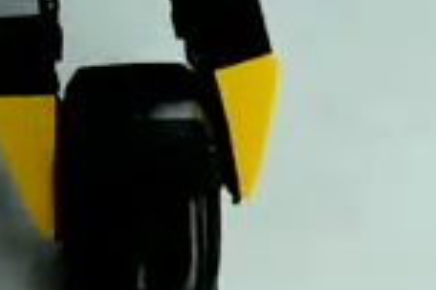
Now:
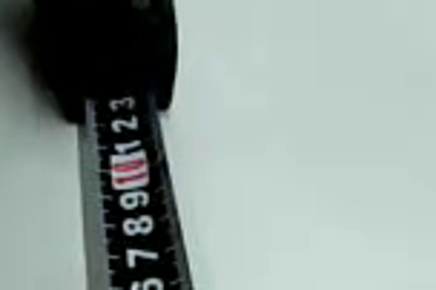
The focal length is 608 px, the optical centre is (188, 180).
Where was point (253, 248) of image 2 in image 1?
out of view
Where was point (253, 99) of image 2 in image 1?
out of view
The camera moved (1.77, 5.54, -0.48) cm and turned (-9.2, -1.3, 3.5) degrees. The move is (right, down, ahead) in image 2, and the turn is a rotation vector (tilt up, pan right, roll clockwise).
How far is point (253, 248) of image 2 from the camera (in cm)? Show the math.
Match in image 1: out of view, so can't triangulate
Depth ≈ 16.7 cm
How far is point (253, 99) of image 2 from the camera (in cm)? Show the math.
Match in image 1: out of view, so can't triangulate
Depth ≈ 20.5 cm
